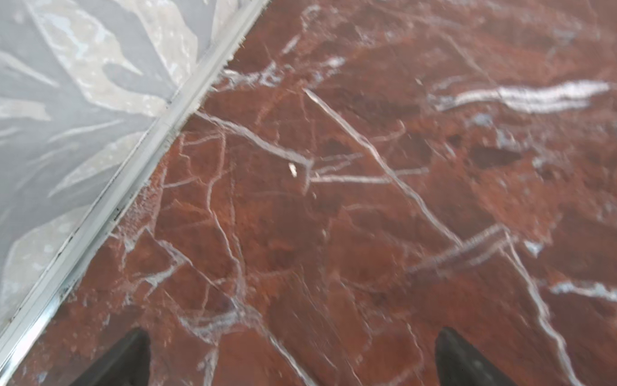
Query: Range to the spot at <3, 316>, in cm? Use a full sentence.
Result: In camera coordinates, the spot at <3, 316> has a depth of 23.6 cm.
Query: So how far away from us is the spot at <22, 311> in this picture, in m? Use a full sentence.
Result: From the viewpoint of this photo, the spot at <22, 311> is 0.242 m away.
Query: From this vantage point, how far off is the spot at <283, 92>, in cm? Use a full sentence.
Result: Along the camera's viewing axis, the spot at <283, 92> is 22.6 cm out.
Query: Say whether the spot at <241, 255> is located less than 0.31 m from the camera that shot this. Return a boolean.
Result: true
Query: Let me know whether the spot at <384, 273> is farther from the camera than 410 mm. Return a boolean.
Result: false
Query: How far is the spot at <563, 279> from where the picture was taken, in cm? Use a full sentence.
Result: In this image, the depth of the spot at <563, 279> is roughly 15.7 cm.
